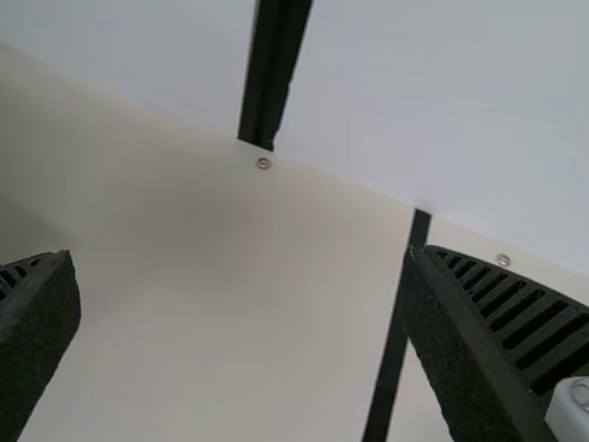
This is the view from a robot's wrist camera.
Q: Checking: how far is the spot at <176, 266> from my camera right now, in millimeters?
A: 399 mm
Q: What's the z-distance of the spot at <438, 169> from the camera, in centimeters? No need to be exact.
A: 44 cm
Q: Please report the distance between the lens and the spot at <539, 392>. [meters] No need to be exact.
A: 0.07 m
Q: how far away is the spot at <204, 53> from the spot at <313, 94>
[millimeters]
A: 101 mm
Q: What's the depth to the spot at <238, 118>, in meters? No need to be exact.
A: 0.46 m
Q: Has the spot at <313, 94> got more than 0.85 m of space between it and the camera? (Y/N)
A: N
